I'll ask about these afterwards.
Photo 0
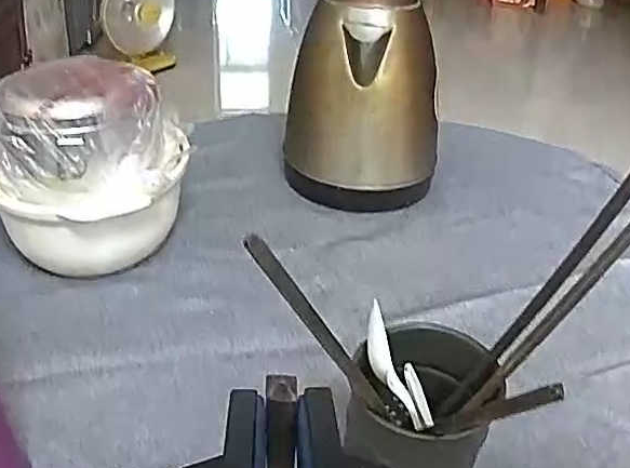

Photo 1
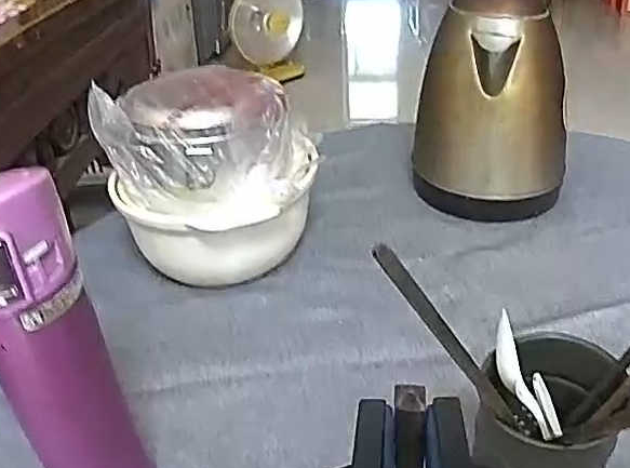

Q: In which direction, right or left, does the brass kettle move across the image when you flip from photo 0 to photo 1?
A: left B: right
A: B
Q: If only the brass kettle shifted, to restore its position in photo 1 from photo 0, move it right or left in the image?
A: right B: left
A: A
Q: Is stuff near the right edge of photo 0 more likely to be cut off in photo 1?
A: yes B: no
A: A
